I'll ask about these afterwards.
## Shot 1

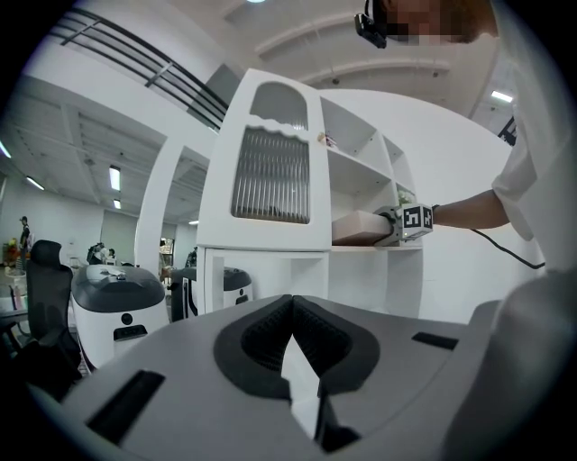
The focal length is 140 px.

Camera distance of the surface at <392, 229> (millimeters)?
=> 361
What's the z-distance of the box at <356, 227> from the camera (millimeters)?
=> 327
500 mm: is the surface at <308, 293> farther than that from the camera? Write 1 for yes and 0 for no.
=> 0
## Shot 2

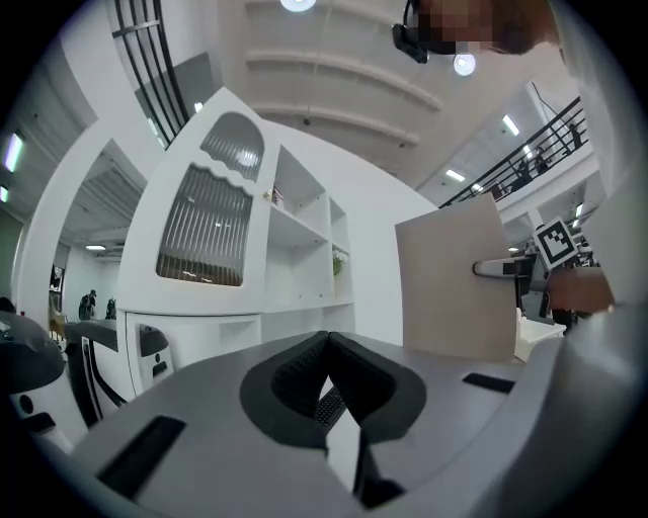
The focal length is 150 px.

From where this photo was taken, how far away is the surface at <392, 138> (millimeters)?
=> 4058
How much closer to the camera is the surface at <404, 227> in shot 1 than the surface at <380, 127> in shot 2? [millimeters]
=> 3470
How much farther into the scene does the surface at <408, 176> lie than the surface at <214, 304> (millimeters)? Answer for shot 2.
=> 5144
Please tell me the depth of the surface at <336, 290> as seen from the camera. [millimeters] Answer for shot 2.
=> 930
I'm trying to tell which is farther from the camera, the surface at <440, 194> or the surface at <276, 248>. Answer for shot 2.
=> surface at <440, 194>
